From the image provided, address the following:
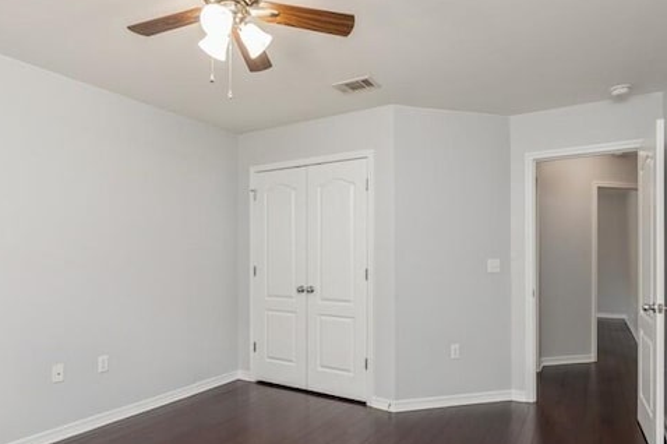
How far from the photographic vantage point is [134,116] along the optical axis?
3.66m

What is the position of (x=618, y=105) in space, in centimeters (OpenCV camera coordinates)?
(218, -89, 357)

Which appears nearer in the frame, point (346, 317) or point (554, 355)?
point (346, 317)

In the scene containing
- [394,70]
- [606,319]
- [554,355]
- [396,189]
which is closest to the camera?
[394,70]

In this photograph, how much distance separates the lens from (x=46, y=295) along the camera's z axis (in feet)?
9.95

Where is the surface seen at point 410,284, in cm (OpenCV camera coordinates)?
(63, 50, 374)

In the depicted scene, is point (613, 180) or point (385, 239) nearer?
point (385, 239)

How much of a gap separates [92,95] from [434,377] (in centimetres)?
337

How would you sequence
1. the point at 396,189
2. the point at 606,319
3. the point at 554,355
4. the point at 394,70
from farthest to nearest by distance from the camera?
the point at 606,319 → the point at 554,355 → the point at 396,189 → the point at 394,70

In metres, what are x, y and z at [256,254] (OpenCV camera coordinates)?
(-0.75, 0.32, 4.52)

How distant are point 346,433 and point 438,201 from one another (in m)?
1.92

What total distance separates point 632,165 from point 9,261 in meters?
6.36

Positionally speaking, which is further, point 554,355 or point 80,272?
point 554,355

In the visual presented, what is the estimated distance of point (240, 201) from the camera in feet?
15.2

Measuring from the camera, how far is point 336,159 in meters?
4.04

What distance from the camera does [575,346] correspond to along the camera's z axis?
5.05 metres

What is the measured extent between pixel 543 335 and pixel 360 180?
9.04 feet

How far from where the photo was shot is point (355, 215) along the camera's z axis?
12.9 feet

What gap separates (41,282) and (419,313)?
2723 millimetres

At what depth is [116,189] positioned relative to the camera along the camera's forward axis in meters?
3.50

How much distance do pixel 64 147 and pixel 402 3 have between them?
2.42m

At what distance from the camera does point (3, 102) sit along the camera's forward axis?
2.86m

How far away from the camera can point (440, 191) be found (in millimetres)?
3843
